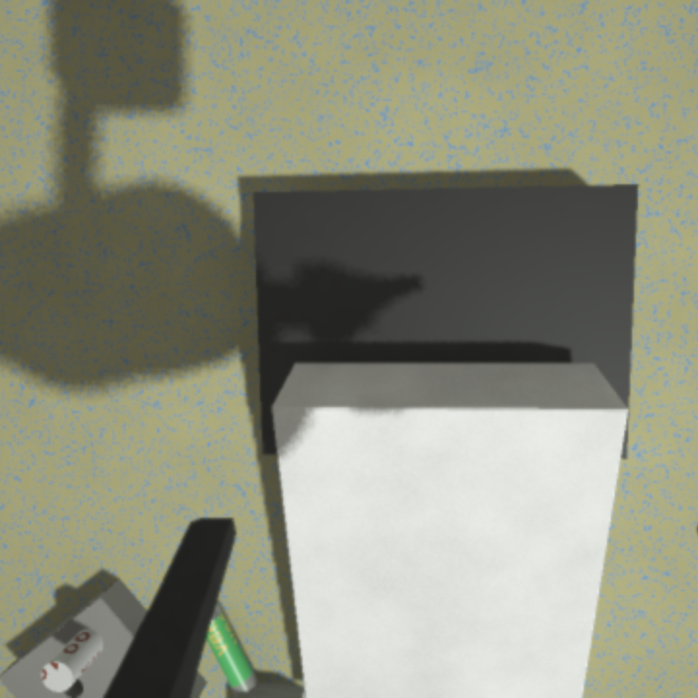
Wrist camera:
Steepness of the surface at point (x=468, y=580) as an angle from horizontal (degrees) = 16 degrees
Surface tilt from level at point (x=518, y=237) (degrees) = 0 degrees
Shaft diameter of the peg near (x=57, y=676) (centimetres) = 1.2 cm
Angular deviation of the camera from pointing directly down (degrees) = 10 degrees
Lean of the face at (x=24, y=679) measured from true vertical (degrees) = 90 degrees
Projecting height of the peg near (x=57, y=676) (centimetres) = 2.0 cm
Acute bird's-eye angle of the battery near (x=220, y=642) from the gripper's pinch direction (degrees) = 65 degrees
